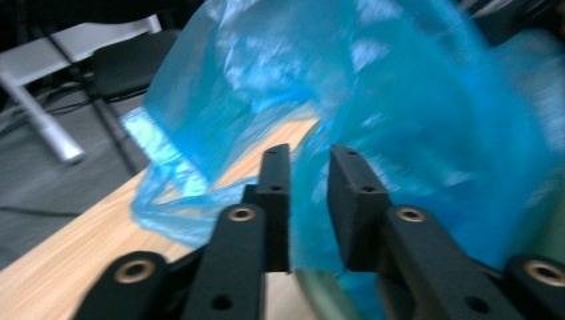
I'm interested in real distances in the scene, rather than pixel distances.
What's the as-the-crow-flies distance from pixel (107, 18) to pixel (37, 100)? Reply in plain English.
That's roughly 124.9 centimeters.

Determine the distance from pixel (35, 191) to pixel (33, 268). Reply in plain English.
approx 114.2 centimeters

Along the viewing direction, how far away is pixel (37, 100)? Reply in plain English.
Maybe 165.7 centimeters.

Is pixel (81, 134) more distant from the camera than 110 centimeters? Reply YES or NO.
YES

